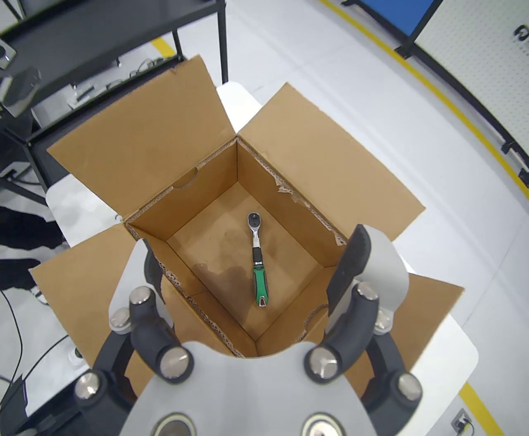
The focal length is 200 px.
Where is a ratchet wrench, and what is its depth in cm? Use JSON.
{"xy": [258, 264], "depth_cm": 41.8}
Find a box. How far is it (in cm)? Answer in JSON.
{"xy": [123, 145], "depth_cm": 25.1}
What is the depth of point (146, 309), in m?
0.076
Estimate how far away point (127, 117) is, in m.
0.241
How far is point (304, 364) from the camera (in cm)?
5.7
